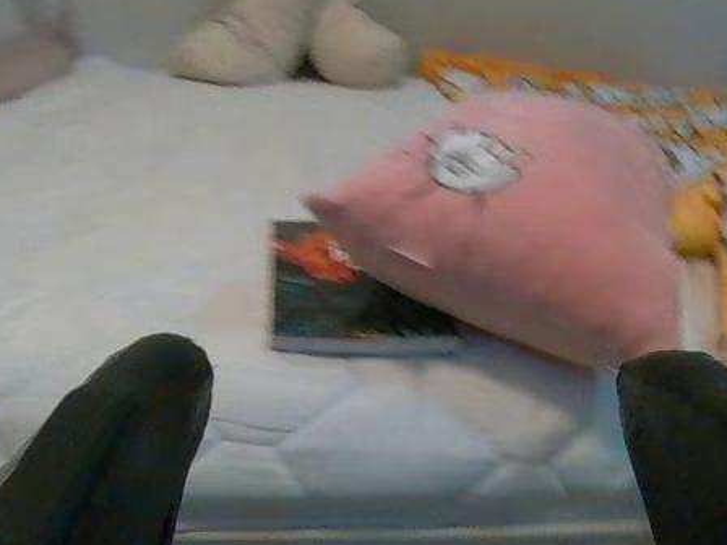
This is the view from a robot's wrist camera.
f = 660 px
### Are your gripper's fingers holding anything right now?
No, nothing is held.

### what is distance of the book at pixel (343,294) to the camera
No need to be exact.
526 mm

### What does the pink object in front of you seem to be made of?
Soft fabric with stuffing

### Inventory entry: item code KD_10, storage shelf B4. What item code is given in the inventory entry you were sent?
KD_10

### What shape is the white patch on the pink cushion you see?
The white patch is roughly oval.

